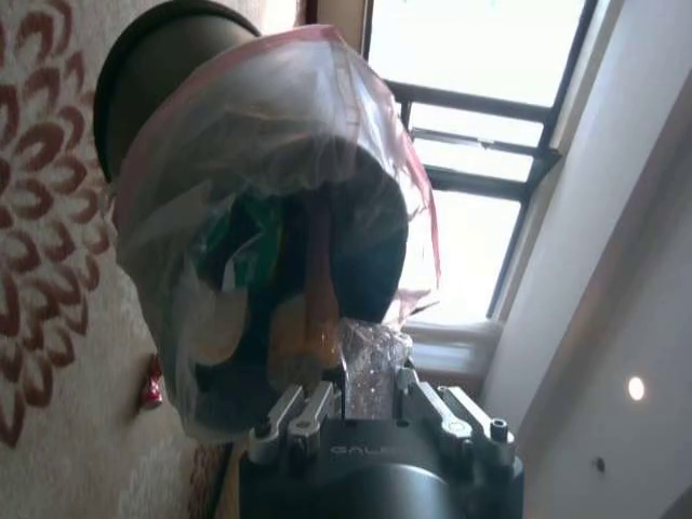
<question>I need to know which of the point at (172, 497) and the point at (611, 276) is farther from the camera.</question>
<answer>the point at (611, 276)</answer>
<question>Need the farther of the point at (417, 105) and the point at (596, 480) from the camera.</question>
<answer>the point at (417, 105)</answer>
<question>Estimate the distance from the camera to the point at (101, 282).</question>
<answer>about 0.69 m</answer>
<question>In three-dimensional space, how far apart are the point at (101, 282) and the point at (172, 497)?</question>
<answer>about 0.67 m</answer>
